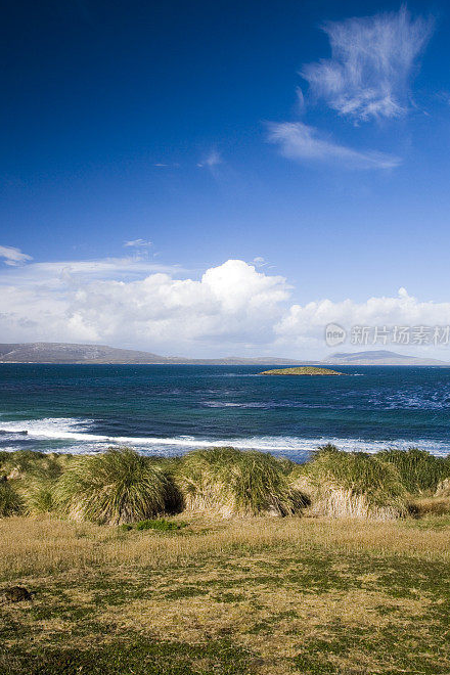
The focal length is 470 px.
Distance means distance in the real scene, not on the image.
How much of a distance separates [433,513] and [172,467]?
8007 millimetres

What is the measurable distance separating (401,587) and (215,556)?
318 cm

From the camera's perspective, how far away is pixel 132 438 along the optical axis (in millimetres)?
35363

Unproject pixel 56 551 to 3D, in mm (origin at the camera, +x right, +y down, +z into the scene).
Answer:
(-3101, 3984, 8626)

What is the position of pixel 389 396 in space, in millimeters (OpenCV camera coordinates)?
(26981, 10030, 78357)

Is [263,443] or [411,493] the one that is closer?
[411,493]

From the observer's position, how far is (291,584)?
22.9ft

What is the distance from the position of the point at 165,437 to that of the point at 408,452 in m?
19.9

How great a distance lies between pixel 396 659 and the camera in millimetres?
4790

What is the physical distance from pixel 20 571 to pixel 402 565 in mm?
6208

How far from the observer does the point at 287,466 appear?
17.4 m

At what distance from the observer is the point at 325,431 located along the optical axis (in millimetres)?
39440

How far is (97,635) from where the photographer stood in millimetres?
5182

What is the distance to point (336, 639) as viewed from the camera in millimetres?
5201

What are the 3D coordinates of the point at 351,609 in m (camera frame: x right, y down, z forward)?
(1.60, 3.48, 6.05)

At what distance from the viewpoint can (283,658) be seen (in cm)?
478

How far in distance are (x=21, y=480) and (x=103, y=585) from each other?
456 inches

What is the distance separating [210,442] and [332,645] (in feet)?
95.9

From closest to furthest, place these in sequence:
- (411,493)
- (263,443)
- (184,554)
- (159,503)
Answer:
(184,554), (159,503), (411,493), (263,443)

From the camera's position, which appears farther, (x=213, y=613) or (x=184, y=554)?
(x=184, y=554)

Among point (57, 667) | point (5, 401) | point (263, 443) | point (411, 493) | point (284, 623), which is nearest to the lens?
point (57, 667)

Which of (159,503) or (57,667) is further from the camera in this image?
(159,503)

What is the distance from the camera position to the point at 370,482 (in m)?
13.8
